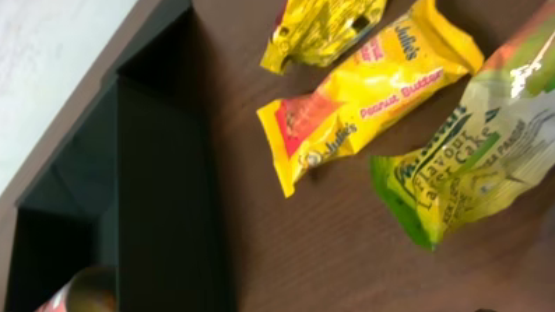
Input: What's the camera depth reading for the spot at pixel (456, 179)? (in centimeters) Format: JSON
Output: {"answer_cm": 18}
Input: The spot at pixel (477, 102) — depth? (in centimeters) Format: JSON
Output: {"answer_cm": 17}
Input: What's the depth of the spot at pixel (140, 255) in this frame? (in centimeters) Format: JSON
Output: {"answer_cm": 25}
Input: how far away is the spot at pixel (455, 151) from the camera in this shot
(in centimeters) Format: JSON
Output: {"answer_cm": 17}
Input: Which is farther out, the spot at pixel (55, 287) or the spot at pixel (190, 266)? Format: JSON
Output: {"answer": "spot at pixel (55, 287)"}
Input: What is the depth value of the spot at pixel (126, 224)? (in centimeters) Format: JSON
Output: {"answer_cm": 25}
